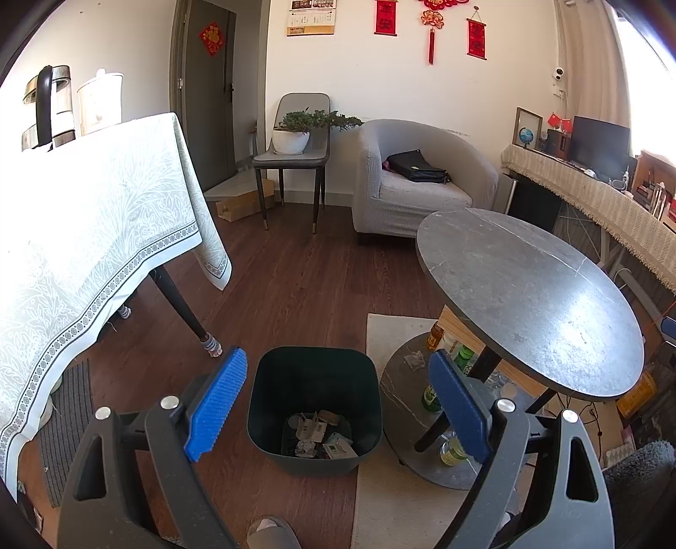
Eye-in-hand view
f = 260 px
* **Distance (the surface at (x=201, y=96), the surface at (x=463, y=468)):** 287 centimeters
* **the surface at (x=283, y=164) depth (from camera):** 126 centimeters
* **the surface at (x=201, y=96) compared to the surface at (x=343, y=298), nearer:** the surface at (x=343, y=298)
* **the surface at (x=260, y=96) to the surface at (x=343, y=298) straight line:** 150 centimeters
* **depth margin the surface at (x=289, y=485) over the surface at (x=463, y=468):** 8 centimeters
